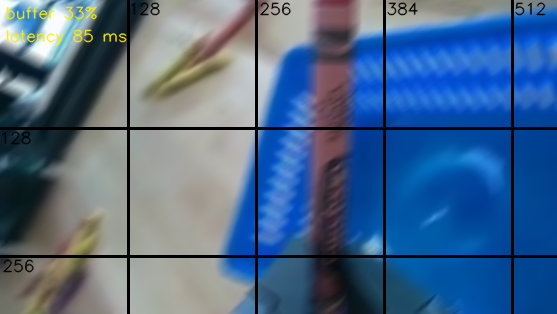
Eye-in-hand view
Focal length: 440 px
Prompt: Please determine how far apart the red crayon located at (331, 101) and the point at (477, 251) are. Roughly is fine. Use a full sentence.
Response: From the red crayon located at (331, 101) to the point at (477, 251) it is 13cm.

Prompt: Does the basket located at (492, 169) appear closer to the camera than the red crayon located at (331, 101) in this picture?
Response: no

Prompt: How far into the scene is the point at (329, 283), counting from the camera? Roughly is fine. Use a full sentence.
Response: The depth at the point at (329, 283) is 10cm.

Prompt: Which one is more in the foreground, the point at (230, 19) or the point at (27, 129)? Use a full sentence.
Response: Of the point at (230, 19) and the point at (27, 129), nearest the camera position is the point at (230, 19).

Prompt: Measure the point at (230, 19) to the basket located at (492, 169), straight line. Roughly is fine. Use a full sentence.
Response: The distance of the point at (230, 19) from the basket located at (492, 169) is about 26cm.

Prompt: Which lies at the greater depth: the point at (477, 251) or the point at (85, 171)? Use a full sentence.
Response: Checking the point at (477, 251) against the point at (85, 171), the farther from the camera turns out to be the point at (85, 171).

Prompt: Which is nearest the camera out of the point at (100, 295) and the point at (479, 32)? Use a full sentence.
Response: Checking the point at (100, 295) against the point at (479, 32), the one with less depth is the point at (479, 32).

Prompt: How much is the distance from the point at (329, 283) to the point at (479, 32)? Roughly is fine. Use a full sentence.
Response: distance from the point at (329, 283) to the point at (479, 32) is roughly 11cm

